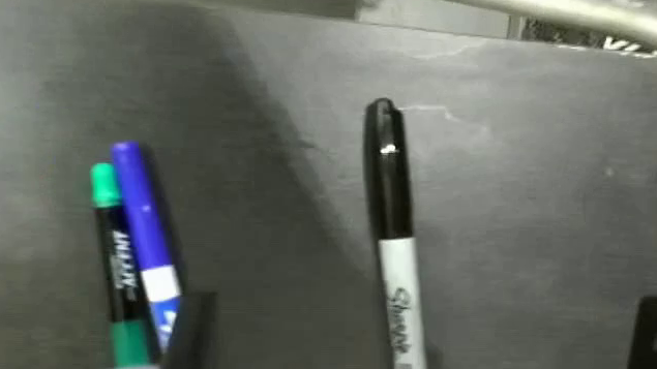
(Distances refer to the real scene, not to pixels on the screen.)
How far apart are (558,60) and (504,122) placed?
30mm

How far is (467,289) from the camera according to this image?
11.28 inches

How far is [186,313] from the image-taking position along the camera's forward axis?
141 millimetres

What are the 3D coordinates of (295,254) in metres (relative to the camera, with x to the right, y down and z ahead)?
(-0.013, 0.026, 0.281)

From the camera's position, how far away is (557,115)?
0.288m

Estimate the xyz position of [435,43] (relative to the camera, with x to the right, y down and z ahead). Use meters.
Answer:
(0.039, -0.051, 0.285)

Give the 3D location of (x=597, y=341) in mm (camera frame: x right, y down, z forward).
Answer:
(102, 60, 291)

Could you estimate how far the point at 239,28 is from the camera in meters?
0.279

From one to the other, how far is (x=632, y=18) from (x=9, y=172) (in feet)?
0.943

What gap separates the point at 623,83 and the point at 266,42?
132mm

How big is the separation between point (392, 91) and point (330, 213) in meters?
0.050

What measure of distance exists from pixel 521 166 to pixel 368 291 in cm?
7.3

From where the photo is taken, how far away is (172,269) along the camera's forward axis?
271mm

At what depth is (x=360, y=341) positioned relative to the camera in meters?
0.284

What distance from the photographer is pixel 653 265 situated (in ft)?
0.957

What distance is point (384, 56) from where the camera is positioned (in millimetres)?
283

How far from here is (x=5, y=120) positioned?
0.896 ft

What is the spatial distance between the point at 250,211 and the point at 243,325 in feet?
0.141
